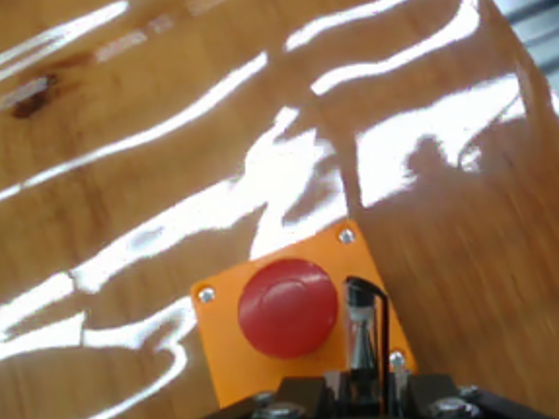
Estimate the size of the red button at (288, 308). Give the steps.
Real size ≈ 3.8 cm
Opposite edges: (245, 331), (333, 286)
Size in pixels = sqrt((333 - 245)^2 + (331 - 286)^2) = 99 px
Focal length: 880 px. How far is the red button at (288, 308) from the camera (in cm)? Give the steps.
Distance = focal length * real size / size in pixels = 880 * 3.8 / 99 = 33.8 cm
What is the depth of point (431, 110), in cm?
48.0
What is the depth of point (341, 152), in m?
0.474
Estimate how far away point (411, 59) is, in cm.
49.9
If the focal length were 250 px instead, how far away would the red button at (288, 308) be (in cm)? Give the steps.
Distance = focal length * real size / size in pixels = 250 * 3.8 / 99 = 9.6 cm
